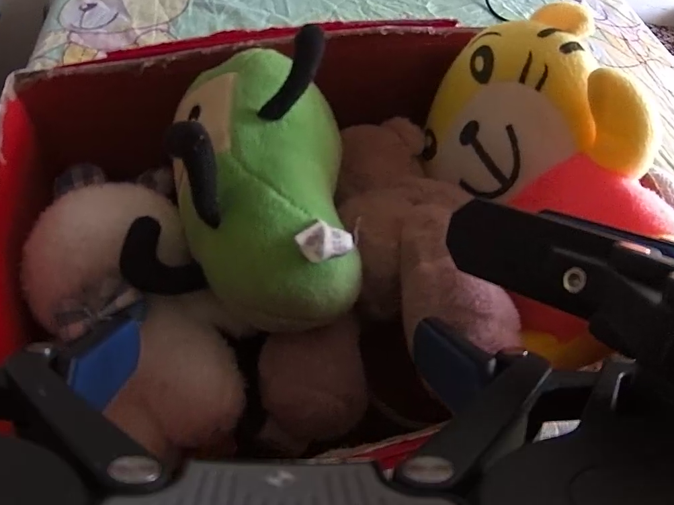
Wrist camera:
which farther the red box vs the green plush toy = The red box
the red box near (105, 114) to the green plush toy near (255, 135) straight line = 10.5 cm
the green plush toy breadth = 6.2 cm
